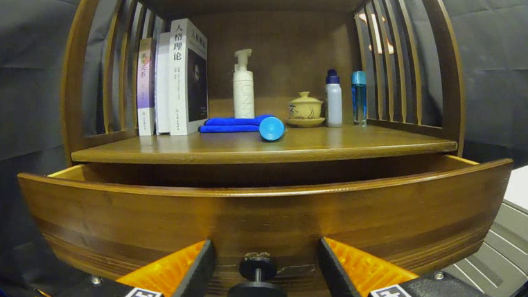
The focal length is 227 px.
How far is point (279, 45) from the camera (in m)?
0.535
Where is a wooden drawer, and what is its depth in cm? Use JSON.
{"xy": [265, 215], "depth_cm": 14.1}
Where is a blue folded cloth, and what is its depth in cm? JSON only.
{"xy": [230, 125], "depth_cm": 42.6}
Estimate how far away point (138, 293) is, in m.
0.064
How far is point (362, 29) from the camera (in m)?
0.474
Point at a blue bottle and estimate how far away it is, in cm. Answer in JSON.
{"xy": [359, 98], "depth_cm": 47.6}
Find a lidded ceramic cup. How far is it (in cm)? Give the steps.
Location: (305, 109)
Edge pixels: (287, 109), (322, 109)
Size in the image = 322 − 287 = 35 px
Physical size ≈ 7.3 cm
Distance from the camera = focal length × physical size / size in the image = 227 × 7.3 / 35 = 47.3 cm
